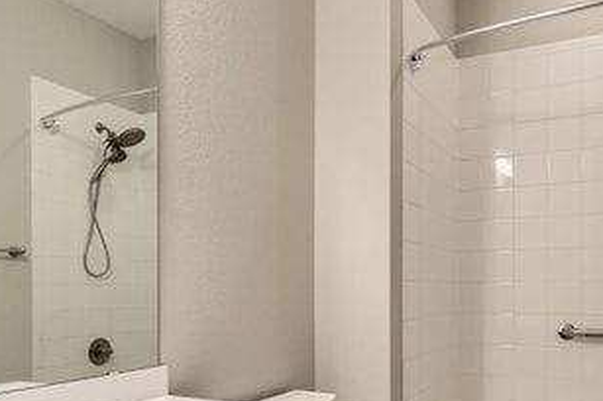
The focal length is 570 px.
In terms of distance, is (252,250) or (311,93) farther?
(311,93)

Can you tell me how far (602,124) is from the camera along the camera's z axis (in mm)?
2499

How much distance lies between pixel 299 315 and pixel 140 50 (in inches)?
38.3

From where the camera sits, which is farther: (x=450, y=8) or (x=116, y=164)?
(x=450, y=8)

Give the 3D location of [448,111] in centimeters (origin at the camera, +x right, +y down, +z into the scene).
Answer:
(69, -40, 268)

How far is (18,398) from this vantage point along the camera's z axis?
109 centimetres

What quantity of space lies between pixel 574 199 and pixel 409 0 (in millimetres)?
1118

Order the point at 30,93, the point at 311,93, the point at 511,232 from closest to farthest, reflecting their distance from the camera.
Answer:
the point at 30,93, the point at 311,93, the point at 511,232

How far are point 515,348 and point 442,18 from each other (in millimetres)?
1567

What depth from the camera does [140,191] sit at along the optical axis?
1.42 meters

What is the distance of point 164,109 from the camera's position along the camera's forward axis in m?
1.51

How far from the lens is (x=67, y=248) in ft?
4.12

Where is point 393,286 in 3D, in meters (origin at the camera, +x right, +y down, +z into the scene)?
(0.33, 0.31, 1.98)

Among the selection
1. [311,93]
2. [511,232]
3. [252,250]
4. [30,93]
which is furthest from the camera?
[511,232]

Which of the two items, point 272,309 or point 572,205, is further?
point 572,205

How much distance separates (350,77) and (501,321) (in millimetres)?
1341

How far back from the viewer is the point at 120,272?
1352mm

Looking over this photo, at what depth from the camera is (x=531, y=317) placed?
2524mm

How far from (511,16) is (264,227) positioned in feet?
5.79

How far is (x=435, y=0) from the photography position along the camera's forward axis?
8.67 feet

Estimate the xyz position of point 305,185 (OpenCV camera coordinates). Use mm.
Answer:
(22, -43, 2076)

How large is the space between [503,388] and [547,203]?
2.89 ft

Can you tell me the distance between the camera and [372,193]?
6.60 feet
